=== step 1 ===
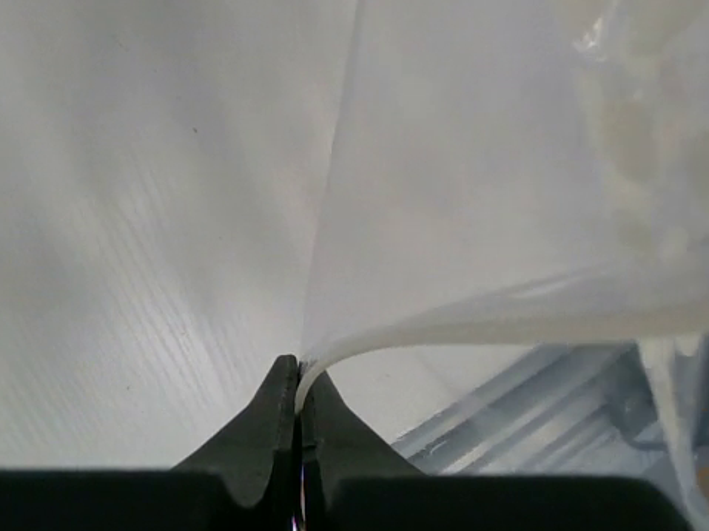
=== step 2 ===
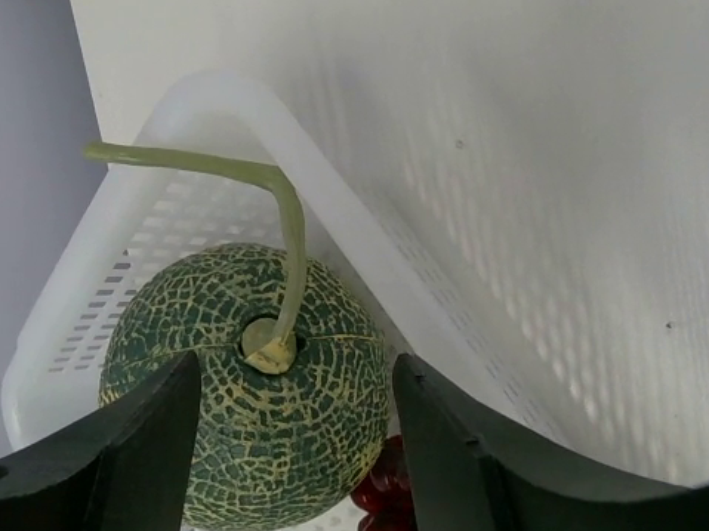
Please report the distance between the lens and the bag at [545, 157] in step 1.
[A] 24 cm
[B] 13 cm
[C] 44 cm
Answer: C
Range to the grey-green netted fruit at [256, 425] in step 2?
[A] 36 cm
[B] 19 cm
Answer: B
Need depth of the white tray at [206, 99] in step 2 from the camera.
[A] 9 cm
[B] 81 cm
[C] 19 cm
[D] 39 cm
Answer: C
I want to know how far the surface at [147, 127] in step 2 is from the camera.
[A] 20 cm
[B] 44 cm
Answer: A
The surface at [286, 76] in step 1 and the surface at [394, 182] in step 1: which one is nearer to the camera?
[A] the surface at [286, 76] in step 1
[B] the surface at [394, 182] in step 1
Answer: A
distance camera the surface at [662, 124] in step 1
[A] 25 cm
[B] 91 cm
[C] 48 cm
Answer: C
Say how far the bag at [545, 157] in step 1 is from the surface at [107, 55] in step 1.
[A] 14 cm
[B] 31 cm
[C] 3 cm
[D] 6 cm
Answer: B
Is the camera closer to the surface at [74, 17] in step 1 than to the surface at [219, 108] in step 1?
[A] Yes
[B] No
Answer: A
